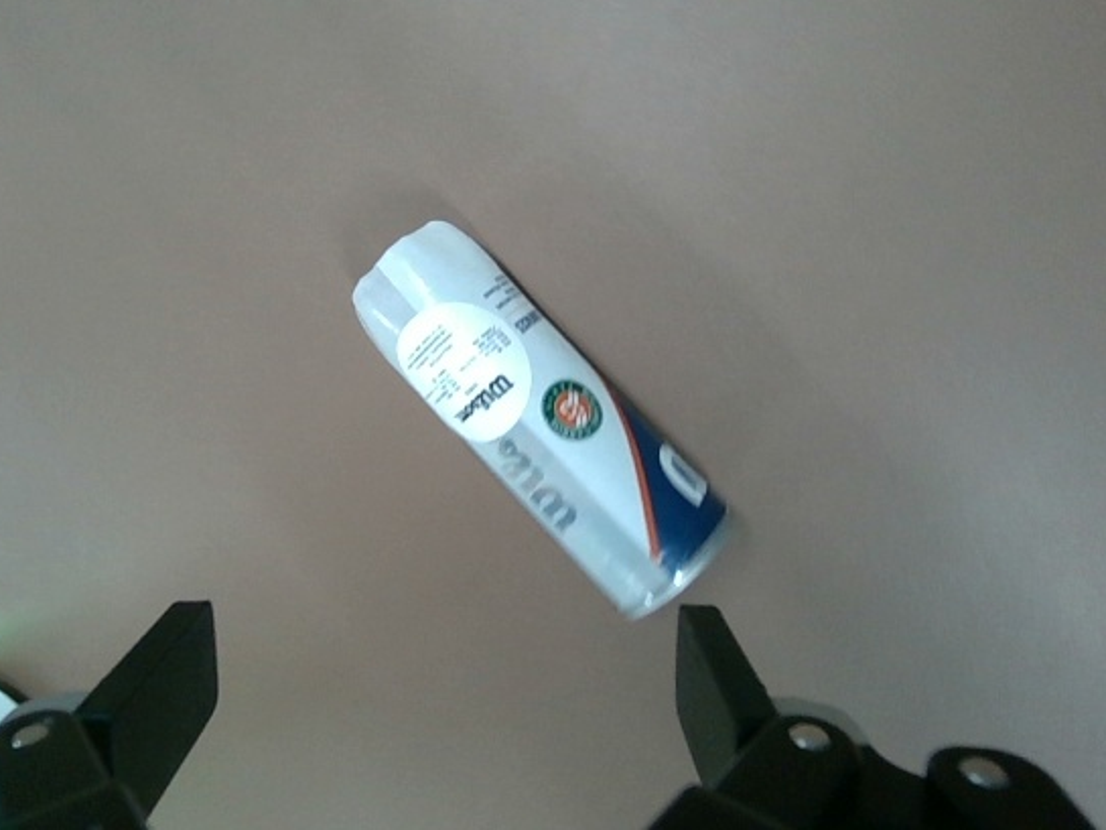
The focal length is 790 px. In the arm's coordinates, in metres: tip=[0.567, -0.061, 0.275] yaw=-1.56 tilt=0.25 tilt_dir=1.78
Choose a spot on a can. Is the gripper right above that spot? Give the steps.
Can: at (563, 439)
Going straight down, the gripper lands at: (586, 422)
Error right in the picture ≈ -0.010 m
Error up in the picture ≈ -0.007 m
Picture right, in the arm's axes = (cos(yaw), sin(yaw)) = (cos(-1.56), sin(-1.56)) = (0.011, -1.000)
Picture up, in the arm's axes = (-sin(yaw), cos(yaw)) = (1.000, 0.011)
Move = error right · picture right + error up · picture up = -0.010 · (0.011, -1.000) + (-0.007) · (1.000, 0.011) = (-0.007, 0.010) m
New position = tip + move = (0.567, -0.061) + (-0.007, 0.010) = (0.560, -0.051) m
Length of the move = √((-0.007)² + 0.010²) = 0.012 m
Lined up (within 0.02 m)? 0.012 < 0.02, so yes
